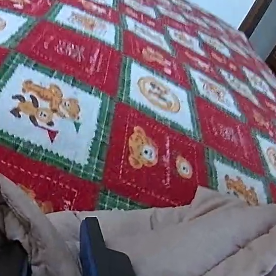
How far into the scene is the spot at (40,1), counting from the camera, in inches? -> The camera is 13.6 in from the spot at (40,1).
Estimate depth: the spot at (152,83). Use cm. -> Estimated at 31.6 cm.
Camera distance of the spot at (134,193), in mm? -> It's about 195 mm away.
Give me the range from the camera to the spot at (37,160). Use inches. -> Close to 6.8 in.
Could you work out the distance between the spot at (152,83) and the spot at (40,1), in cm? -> Straight line: 18.0 cm.
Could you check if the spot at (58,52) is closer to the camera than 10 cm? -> no
